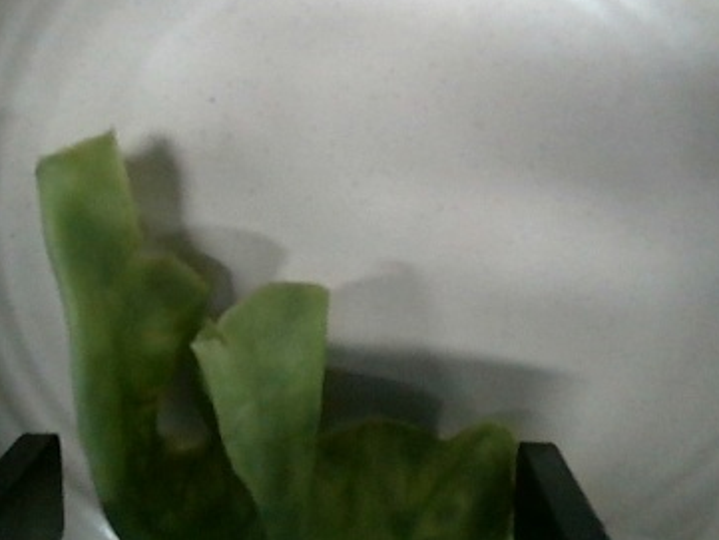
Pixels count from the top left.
Of the lettuce located at (261,467) and the beige plate located at (532,98), the one with less distance to the fingertips is the lettuce.
